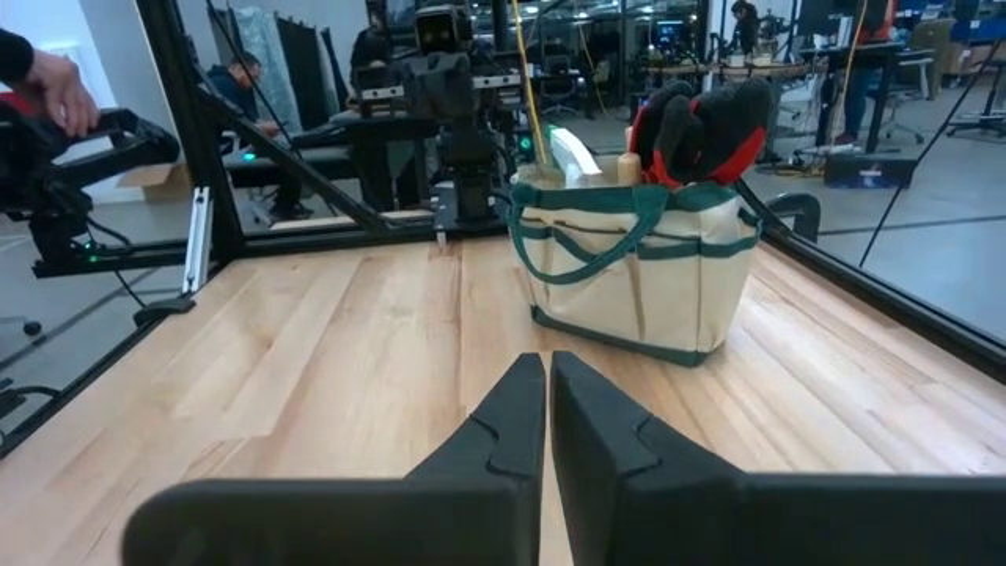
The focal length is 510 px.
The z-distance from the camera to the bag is 379mm.
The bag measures 173mm across.
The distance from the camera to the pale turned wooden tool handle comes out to 367mm.
